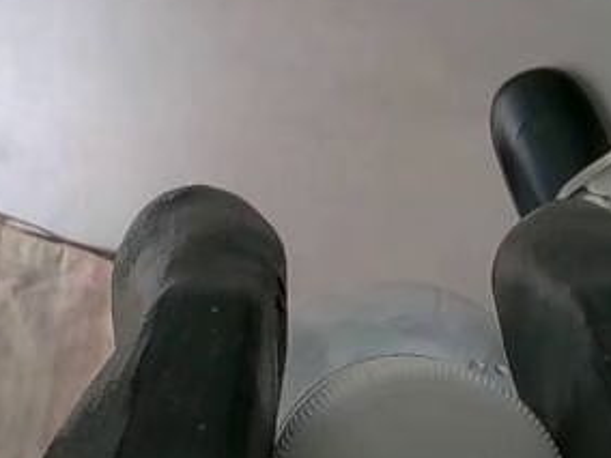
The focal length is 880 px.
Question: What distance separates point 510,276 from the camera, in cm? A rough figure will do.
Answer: ~9 centimeters

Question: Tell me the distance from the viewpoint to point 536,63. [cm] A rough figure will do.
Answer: ~59 centimeters

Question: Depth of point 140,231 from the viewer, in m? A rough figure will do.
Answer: ~0.12 meters

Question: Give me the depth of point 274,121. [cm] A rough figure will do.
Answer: ~65 centimeters

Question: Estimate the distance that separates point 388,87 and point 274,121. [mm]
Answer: ~88 millimeters

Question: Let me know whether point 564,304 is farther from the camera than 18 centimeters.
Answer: No

